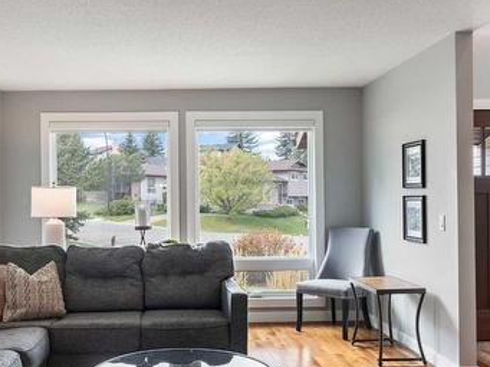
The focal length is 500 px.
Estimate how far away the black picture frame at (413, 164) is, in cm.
398.0
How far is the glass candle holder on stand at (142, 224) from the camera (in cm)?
455.1
